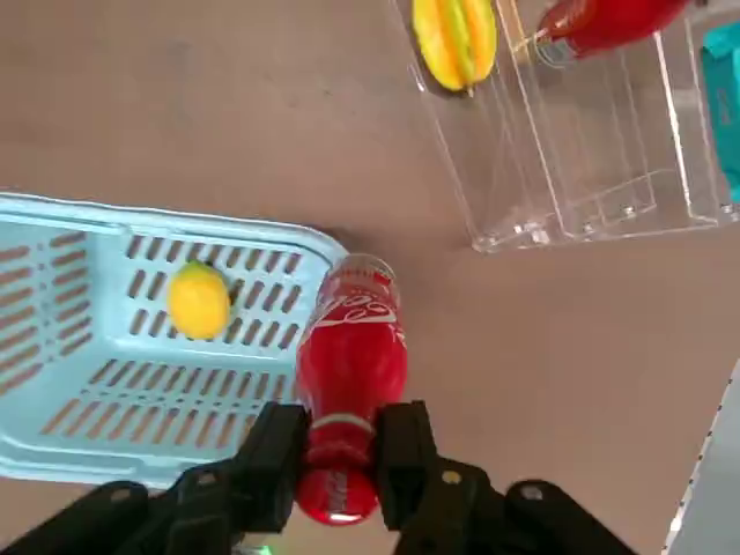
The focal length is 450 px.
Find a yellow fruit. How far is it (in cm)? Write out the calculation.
Location: (199, 305)
Endpoints: (198, 263), (198, 338)
Size in the image = 338 − 263 = 75 px
Actual size ≈ 7.9 cm
Distance = focal length × actual size ÷ size in the image = 450 × 7.9 ÷ 75 = 47.4 cm
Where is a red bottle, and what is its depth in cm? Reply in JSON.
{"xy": [576, 28], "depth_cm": 31.5}
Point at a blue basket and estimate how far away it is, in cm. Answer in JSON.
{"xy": [111, 396], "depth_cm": 44.9}
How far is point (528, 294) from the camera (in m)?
0.529
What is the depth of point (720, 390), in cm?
57.9
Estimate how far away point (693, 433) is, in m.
0.598
